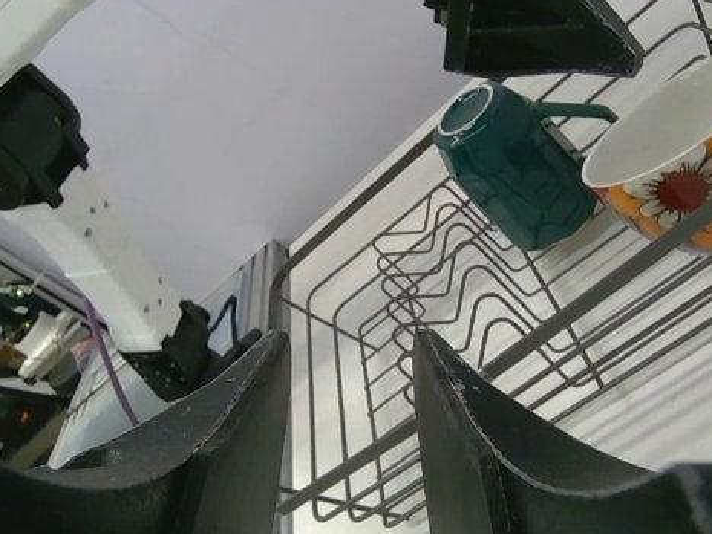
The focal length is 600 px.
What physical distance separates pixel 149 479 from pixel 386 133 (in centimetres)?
83.8

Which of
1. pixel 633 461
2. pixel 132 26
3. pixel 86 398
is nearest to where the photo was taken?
pixel 633 461

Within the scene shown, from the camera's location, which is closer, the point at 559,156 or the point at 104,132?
the point at 559,156

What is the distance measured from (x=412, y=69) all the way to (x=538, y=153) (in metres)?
0.465

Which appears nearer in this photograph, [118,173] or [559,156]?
[559,156]

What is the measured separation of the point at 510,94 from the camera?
0.397 metres

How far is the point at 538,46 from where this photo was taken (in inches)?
10.30

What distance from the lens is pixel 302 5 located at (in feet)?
2.492

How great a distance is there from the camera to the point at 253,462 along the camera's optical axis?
0.095 m

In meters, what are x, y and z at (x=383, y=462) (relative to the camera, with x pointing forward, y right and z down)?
(0.469, 0.022, 0.153)

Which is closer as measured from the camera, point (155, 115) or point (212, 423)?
point (212, 423)

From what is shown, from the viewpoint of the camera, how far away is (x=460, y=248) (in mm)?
543

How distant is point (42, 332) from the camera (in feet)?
4.634

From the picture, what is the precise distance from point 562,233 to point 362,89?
1.574ft

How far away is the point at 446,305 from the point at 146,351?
303 mm

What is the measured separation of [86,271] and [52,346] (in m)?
0.980

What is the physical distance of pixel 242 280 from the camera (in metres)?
0.927

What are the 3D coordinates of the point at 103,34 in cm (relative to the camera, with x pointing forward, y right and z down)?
(76.0, -32.2, -29.7)

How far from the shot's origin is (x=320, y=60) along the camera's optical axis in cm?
80.1

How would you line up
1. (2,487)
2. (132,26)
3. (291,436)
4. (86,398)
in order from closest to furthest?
(2,487) → (291,436) → (132,26) → (86,398)

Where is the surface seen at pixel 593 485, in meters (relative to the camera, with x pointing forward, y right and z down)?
(0.061, 0.024, 0.022)

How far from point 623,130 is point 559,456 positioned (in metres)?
0.326

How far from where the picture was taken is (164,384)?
0.634 m
